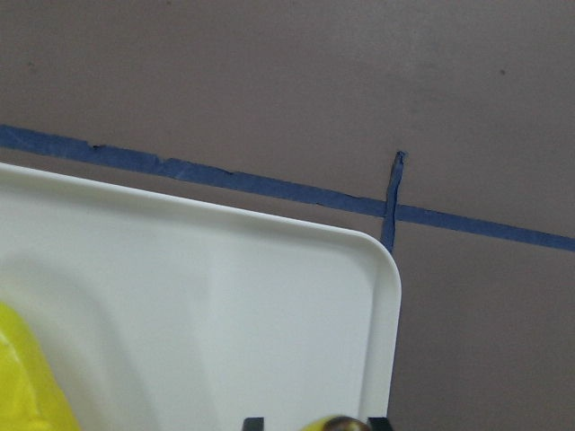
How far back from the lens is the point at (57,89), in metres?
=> Roughly 0.188 metres
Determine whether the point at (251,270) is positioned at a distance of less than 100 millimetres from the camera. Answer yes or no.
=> No
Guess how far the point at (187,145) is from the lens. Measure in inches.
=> Roughly 8.2 inches
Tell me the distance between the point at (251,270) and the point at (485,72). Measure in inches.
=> Roughly 8.2 inches
